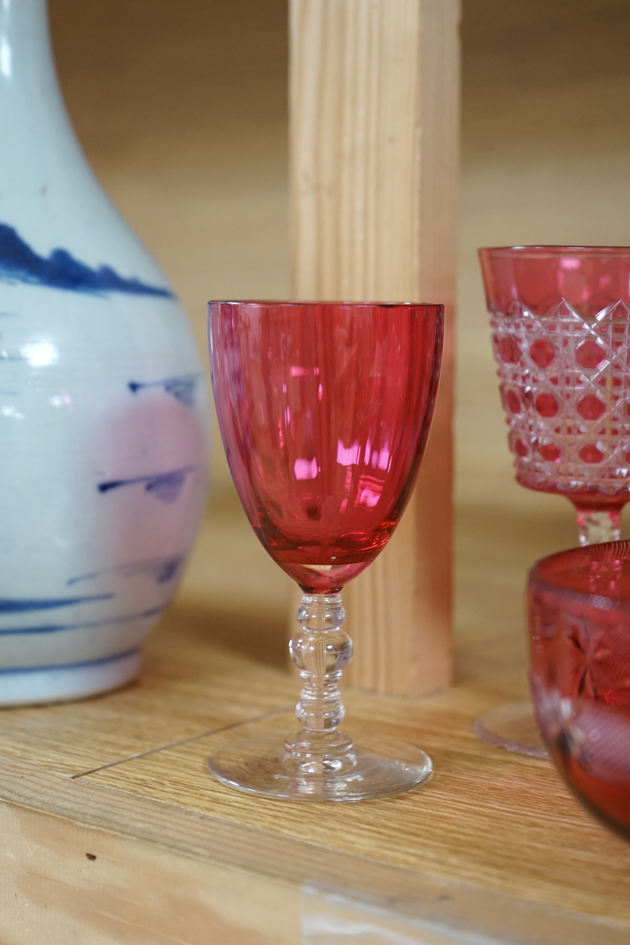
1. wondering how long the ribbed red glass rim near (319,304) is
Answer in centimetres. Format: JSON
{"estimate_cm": 6.9}
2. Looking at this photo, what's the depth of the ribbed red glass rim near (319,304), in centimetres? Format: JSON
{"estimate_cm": 50.6}
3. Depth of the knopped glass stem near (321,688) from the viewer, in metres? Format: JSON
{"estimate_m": 0.552}
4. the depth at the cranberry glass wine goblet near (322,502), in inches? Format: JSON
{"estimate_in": 20.5}
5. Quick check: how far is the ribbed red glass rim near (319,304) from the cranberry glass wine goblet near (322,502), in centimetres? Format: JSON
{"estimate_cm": 5.9}
